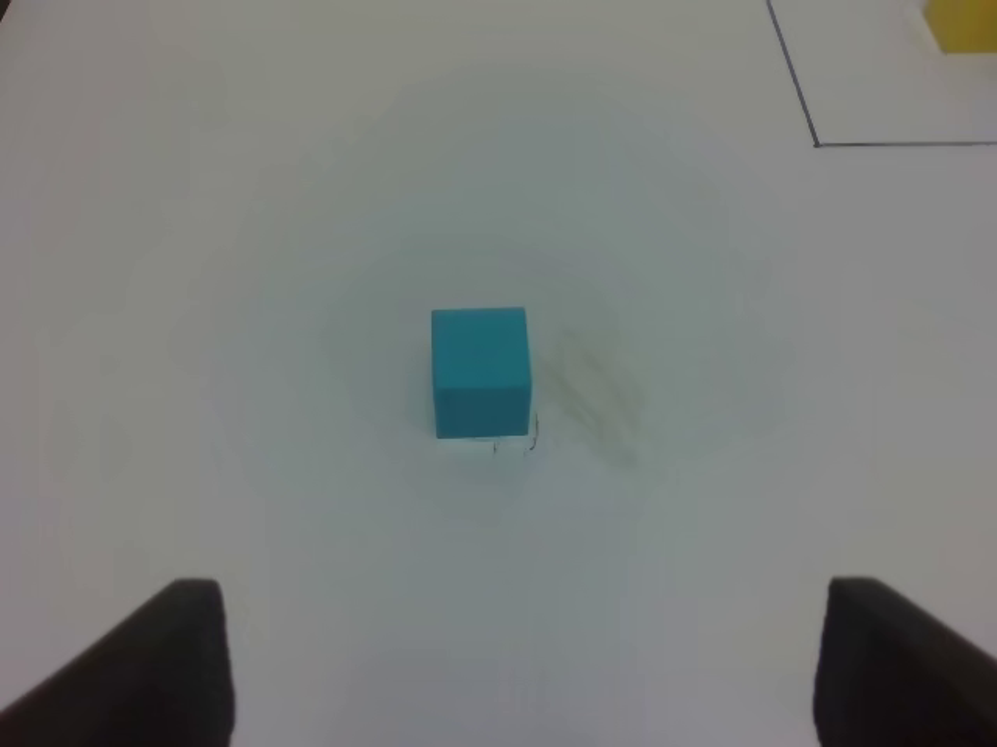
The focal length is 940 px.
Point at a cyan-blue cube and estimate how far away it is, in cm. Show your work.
Pixel: (483, 380)
Opposite edges: (482, 308), (482, 438)
Size in pixels = 438 - 308 = 130 px
Actual size ~ 5.4 cm
Depth = focal length * actual size / size in pixels = 940 * 5.4 / 130 = 39.0 cm
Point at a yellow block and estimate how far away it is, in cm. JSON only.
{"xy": [963, 24], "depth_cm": 53.3}
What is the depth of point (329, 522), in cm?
37.4
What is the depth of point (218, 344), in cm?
42.3
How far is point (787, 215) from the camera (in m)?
0.462
